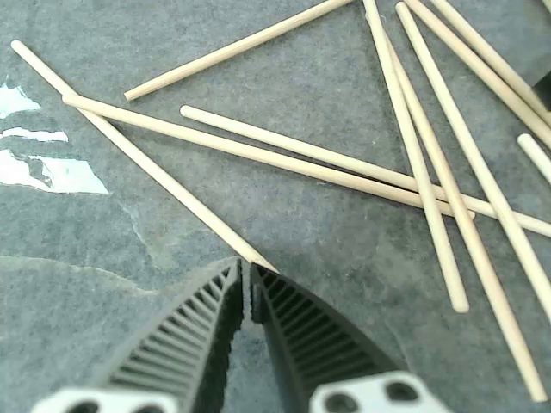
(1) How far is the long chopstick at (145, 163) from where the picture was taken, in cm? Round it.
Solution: 18 cm.
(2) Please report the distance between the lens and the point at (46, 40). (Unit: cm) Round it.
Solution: 21 cm.
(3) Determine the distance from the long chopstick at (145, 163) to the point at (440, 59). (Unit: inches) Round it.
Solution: 6 in.
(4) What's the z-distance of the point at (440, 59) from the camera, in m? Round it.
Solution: 0.20 m.
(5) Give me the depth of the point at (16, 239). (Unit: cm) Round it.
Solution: 17 cm.
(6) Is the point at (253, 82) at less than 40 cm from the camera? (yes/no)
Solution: Yes.
